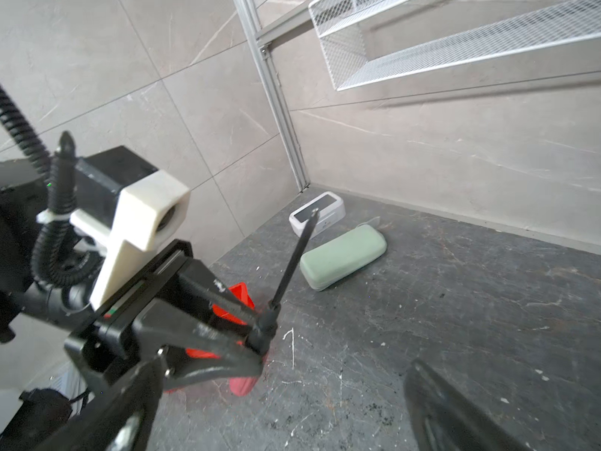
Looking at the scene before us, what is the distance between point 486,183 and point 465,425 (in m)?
0.51

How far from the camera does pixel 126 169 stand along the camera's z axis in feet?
0.38

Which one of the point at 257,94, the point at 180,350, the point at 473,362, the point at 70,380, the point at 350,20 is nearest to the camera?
the point at 180,350

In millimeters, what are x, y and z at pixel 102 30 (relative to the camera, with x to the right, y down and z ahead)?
(-420, -387, 506)

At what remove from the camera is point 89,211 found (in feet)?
0.36

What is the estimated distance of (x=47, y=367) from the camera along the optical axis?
1.908 ft

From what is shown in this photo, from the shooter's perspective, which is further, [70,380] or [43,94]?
[70,380]

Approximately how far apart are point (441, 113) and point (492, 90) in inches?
3.13

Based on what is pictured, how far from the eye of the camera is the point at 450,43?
1.230ft

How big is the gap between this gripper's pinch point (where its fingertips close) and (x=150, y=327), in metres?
0.09

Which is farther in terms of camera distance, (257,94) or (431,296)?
(257,94)

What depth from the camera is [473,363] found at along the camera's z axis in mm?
332

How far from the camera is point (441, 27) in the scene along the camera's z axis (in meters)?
0.41

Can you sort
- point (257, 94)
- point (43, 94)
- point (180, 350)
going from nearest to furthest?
point (180, 350) < point (43, 94) < point (257, 94)

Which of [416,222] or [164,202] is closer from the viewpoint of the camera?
[164,202]

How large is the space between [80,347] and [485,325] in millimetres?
442

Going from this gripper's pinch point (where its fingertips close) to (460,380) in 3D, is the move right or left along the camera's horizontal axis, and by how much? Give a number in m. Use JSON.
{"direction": "right", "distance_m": 0.203}

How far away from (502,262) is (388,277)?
0.17m

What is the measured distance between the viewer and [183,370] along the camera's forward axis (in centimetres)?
14.9

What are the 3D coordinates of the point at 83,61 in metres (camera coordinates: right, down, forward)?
(-0.456, -0.324, 0.498)

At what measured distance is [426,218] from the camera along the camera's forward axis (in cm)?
55.1

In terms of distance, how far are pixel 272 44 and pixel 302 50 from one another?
4.67 inches

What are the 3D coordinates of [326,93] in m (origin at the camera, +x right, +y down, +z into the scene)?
(0.064, -0.313, 0.644)

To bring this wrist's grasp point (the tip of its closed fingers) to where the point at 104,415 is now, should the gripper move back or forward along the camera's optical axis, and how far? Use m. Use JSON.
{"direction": "back", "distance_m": 0.036}

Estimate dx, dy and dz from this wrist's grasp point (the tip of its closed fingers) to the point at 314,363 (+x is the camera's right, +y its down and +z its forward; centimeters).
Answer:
(2.7, 15.0, 30.0)

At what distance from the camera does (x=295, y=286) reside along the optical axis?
0.53 m

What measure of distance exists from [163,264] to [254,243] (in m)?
0.52
